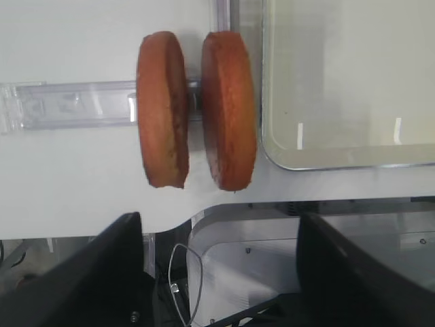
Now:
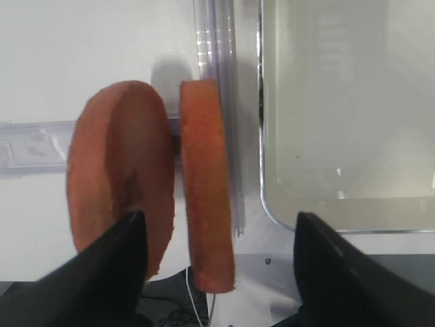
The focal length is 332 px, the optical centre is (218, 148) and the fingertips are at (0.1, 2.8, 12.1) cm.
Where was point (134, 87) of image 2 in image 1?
[171, 38]
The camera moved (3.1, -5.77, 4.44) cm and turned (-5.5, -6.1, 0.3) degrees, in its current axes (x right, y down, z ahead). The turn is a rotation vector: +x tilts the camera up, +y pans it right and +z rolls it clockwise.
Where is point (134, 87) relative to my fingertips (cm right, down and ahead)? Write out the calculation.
In image 1: (171, 38)
Lens distortion: small
Without the rotation = (171, 38) rotated by (5.5, 6.1, -0.3) degrees = (205, 3)
Shift in y = 3 - 87 = -84 px
Pixels from centre = 3 - 148 = -145 px
Depth = (focal length * move down - pixels from centre * move ahead) / shift = (332 * (-5.77) - (-145) * 4.44) / (-84) = (-1915.64 - (-643.8)) / (-84) = -1271.84 / (-84) = 15.1 cm
Right of the camera = (x - centre x) * depth / focal length = (134 - 218) * 15.1 / 332 = -3.8 cm
Down from the camera = (y - centre y) * depth / focal length = (87 - 148) * 15.1 / 332 = -2.8 cm
Offset = (right, down, depth) - fingertips = (-3.8, -2.8, 15.1) - (0.1, 2.8, 12.1) = (-3.9, -5.6, 3.0) cm
Would the fingertips close on that exact spot? no
